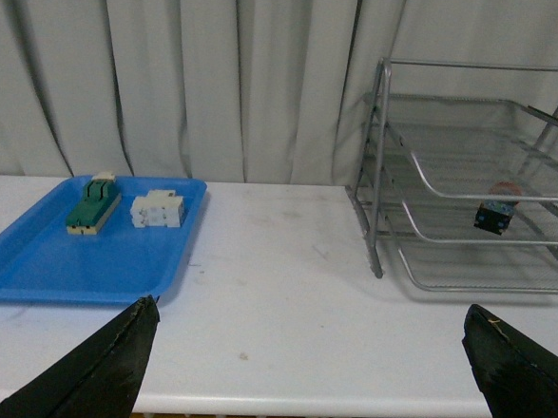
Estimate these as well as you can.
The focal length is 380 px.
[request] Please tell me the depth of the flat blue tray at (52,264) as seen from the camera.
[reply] 20.5 inches
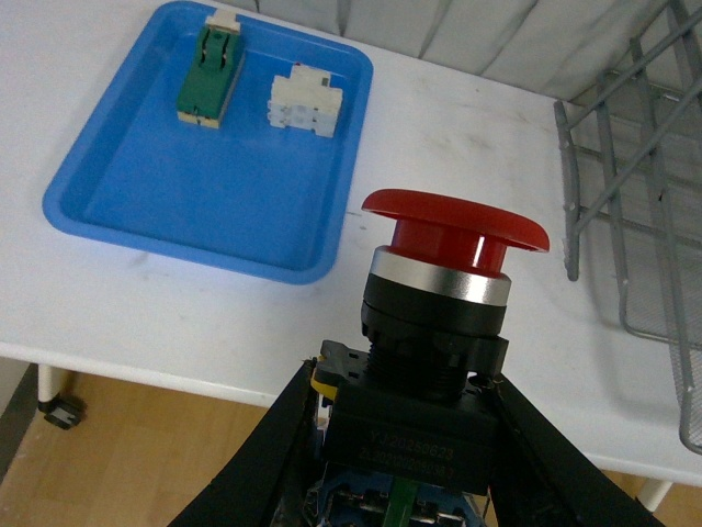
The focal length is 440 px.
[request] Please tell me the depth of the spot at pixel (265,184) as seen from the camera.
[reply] 18.2 inches
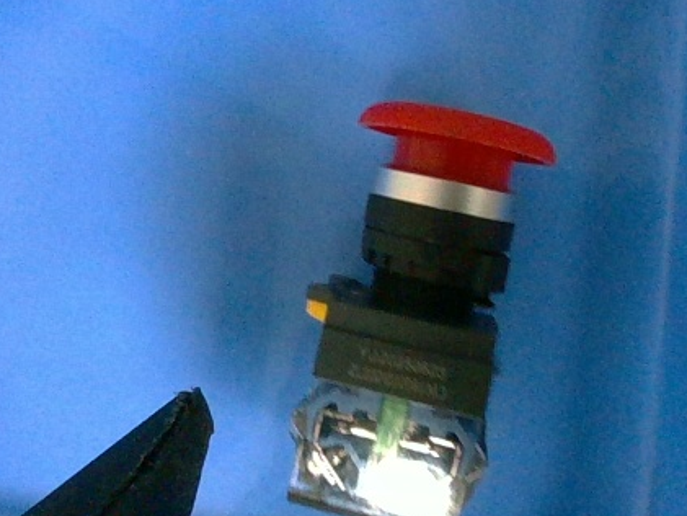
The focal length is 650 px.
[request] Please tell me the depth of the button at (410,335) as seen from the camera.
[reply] 4.7 inches
